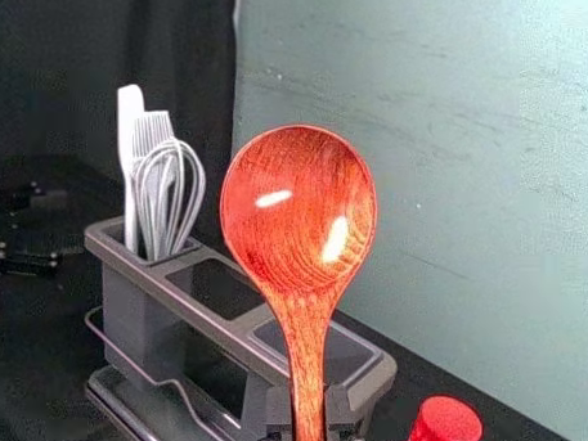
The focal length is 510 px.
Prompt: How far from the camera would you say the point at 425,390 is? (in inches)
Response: 20.2

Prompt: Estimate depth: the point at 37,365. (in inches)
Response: 17.8

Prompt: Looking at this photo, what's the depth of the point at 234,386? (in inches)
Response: 18.5

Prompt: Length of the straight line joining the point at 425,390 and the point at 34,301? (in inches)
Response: 16.5

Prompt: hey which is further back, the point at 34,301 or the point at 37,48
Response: point at 37,48

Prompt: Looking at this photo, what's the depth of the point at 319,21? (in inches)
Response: 34.0

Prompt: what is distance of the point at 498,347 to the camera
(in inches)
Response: 32.7

